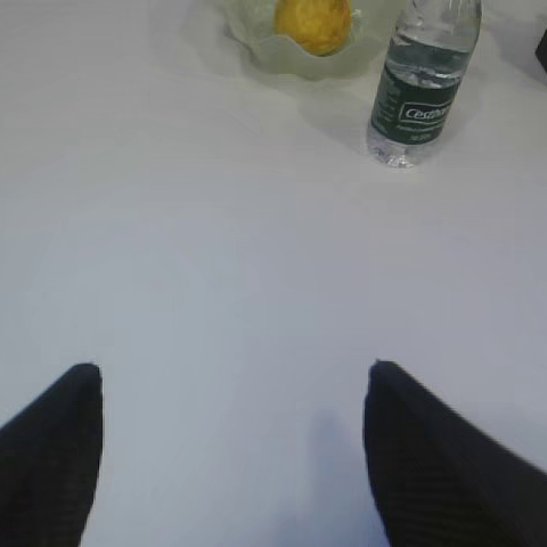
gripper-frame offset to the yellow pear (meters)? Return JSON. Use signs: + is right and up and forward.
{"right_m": 0.076, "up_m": 0.084, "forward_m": 0.418}
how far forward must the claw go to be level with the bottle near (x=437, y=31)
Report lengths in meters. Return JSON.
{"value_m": 0.284}
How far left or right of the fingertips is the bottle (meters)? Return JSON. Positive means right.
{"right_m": 0.131}
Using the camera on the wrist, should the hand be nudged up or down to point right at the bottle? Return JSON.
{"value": "up"}
